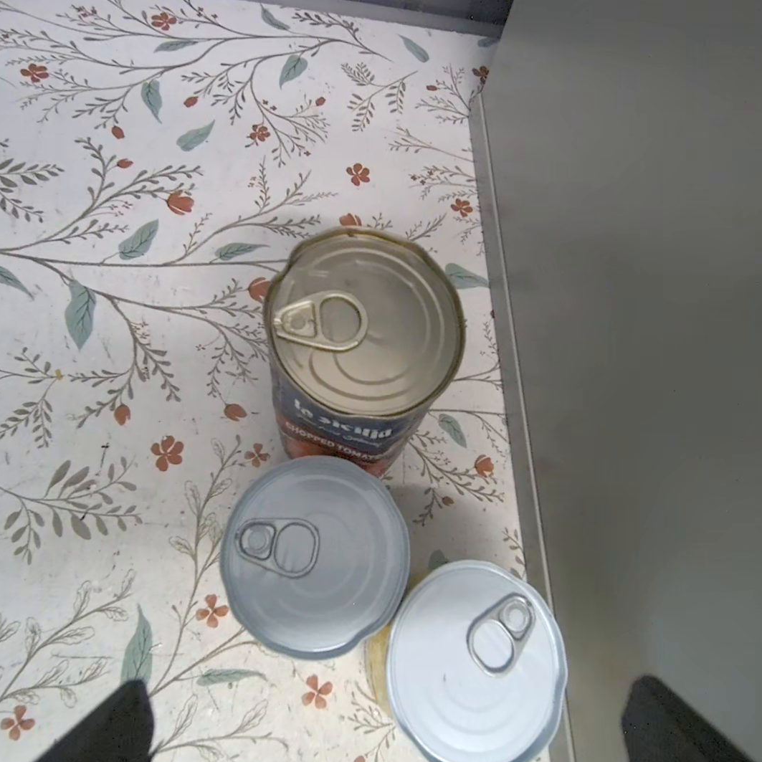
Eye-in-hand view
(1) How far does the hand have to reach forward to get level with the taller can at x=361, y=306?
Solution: Around 11.6 centimeters
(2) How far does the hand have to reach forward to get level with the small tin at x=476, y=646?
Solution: Around 7.6 centimeters
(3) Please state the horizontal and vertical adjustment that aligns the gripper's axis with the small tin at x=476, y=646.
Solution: Right: 3.7 centimeters / down: 7.2 centimeters
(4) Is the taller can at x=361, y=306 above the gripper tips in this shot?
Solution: Yes
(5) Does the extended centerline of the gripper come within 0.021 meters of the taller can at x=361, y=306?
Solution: No
